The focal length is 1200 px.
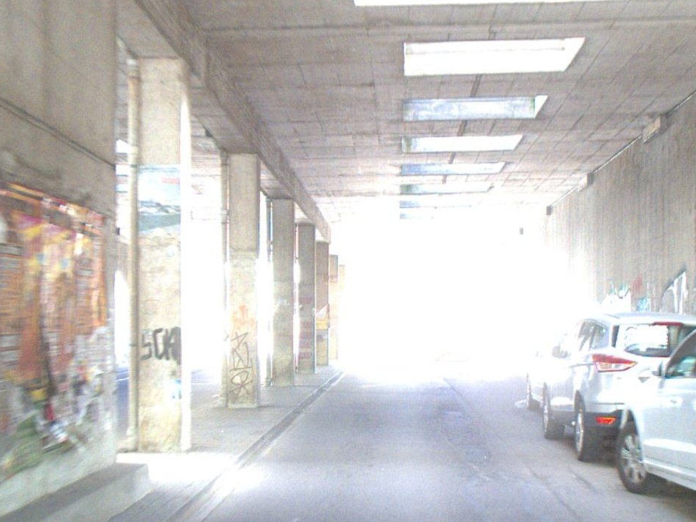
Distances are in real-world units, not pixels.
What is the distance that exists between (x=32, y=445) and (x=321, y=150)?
1718 cm

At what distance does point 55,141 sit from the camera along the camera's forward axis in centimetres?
813

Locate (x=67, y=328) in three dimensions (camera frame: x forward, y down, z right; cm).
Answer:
(836, 45, -195)

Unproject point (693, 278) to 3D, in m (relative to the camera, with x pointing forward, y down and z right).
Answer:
(19.25, 0.27, 5.61)

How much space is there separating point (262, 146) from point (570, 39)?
6924mm

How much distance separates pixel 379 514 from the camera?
32.3 feet

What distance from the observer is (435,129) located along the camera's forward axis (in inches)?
864

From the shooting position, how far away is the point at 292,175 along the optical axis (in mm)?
26884

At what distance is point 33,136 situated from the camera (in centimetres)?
765

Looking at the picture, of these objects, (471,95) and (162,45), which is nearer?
(162,45)

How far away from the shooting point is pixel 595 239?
94.3 feet

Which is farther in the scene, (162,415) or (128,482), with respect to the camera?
(162,415)

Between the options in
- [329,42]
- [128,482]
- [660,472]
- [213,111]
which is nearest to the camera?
[128,482]

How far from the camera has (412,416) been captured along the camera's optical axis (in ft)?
66.3

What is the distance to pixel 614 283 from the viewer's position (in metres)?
26.3

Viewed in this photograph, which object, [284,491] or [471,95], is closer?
[284,491]

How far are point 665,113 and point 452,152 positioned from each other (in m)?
5.33

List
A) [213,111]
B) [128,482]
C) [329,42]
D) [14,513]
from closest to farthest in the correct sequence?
[14,513], [128,482], [329,42], [213,111]

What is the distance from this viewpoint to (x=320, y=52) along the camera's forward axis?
15728 millimetres

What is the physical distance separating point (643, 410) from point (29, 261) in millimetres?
5938

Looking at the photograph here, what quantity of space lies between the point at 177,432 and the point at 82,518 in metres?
5.51

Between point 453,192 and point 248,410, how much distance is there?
14043 mm

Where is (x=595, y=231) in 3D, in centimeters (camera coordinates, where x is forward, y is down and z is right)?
(2873, -69, 598)
